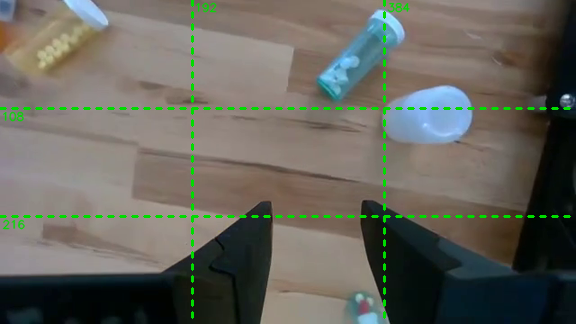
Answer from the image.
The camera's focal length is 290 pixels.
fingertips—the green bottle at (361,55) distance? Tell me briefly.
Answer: Something like 14 centimetres.
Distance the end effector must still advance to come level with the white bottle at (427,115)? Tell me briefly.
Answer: Estimated 6 centimetres.
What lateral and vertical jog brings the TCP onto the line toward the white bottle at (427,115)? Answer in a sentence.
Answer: Shift 6 centimetres to the right and 2 centimetres up.
